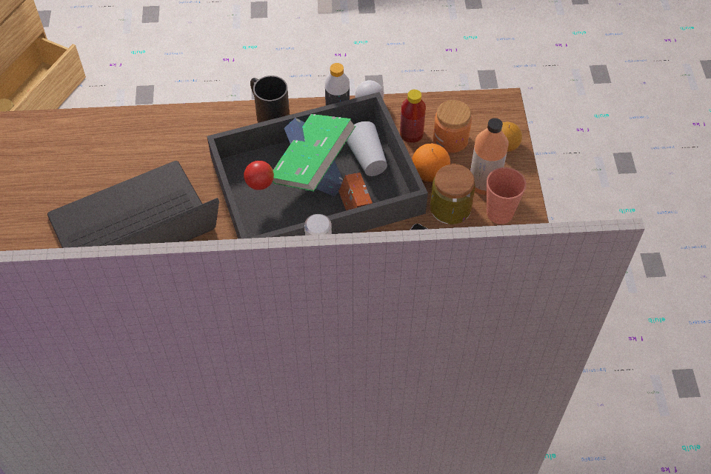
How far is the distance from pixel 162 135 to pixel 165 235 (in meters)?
0.367

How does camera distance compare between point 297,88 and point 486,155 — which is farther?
point 297,88

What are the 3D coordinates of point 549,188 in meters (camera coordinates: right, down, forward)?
(0.607, -0.152, 3.067)

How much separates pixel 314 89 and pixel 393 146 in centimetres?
118.5

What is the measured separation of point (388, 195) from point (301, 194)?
0.189 metres

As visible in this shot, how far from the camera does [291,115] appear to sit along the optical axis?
85.37 inches

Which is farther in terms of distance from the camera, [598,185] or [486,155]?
[598,185]

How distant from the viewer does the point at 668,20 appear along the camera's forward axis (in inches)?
137.33

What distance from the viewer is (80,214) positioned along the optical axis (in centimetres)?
209.3

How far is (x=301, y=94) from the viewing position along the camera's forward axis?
10.776ft

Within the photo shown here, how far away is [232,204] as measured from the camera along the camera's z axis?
203.0 cm

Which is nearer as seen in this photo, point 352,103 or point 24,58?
point 352,103

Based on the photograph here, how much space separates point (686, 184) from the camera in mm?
3076

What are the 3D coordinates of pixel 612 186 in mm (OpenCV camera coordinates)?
(808, -159, 3072)

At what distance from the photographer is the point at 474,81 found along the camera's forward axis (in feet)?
10.889

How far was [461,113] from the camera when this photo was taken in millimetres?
2143

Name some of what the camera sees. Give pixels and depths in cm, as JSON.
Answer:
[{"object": "jar", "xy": [452, 126], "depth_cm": 212.9}, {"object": "bottle", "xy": [412, 117], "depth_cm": 215.0}]

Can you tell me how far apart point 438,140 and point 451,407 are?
1.940ft
